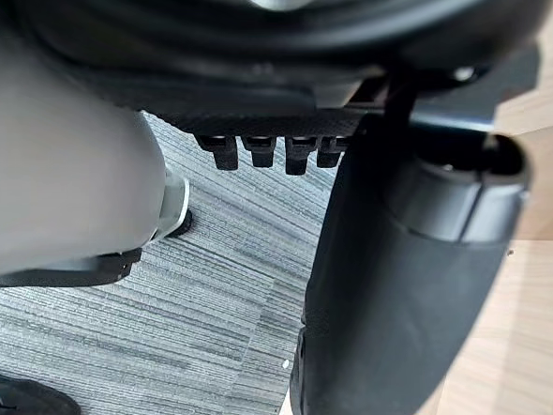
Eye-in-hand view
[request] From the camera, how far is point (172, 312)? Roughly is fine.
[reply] approximately 49 centimeters
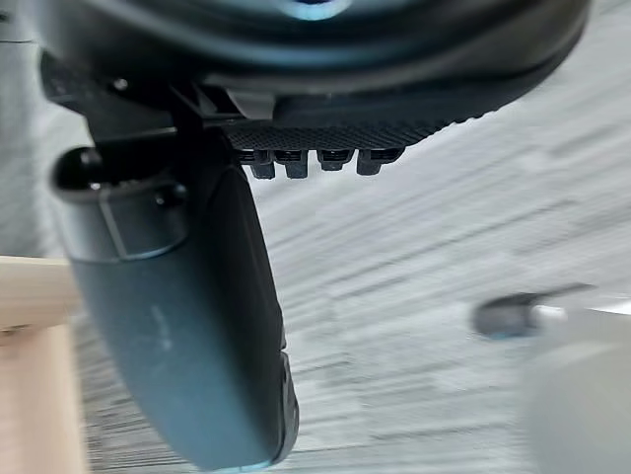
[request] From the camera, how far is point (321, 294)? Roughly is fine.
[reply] approximately 69 centimeters
